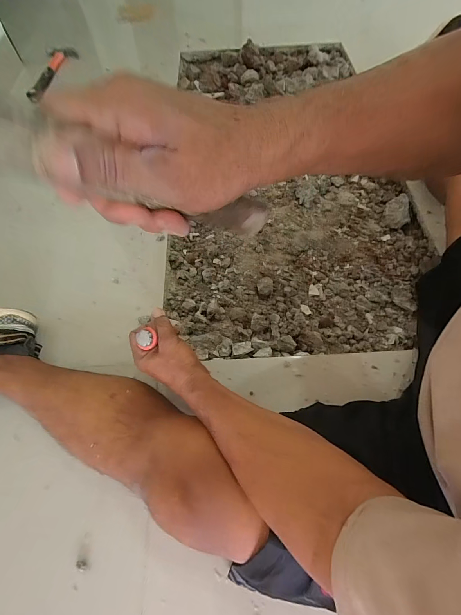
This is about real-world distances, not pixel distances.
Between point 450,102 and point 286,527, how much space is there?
0.352 m

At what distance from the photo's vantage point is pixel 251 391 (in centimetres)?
53.1

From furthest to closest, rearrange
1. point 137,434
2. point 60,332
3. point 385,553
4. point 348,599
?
1. point 60,332
2. point 137,434
3. point 348,599
4. point 385,553

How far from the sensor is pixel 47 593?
1.354 ft

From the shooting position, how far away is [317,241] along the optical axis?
2.340 ft

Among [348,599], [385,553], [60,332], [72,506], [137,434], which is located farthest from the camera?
[60,332]

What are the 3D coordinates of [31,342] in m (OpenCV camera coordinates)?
(-0.358, 0.064, 0.547)

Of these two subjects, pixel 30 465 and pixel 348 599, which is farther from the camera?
pixel 30 465

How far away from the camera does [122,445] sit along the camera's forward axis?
1.309 feet

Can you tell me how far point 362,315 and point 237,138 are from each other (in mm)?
553

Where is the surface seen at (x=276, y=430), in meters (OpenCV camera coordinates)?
(0.050, 0.133, 0.328)

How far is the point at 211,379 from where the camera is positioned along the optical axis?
1.350ft

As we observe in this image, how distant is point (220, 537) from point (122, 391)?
0.230 metres

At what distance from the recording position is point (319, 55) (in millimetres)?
1094

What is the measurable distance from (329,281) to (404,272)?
0.165 m

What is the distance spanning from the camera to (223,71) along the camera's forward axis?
1020 millimetres

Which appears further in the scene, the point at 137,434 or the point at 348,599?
the point at 137,434

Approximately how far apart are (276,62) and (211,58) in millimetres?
240

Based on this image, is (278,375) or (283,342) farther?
(283,342)

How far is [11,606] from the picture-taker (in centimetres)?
40.4

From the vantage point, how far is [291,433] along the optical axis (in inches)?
12.74

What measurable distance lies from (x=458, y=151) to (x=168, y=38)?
1342mm

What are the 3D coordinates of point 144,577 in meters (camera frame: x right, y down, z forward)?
(-0.119, 0.372, 0.420)
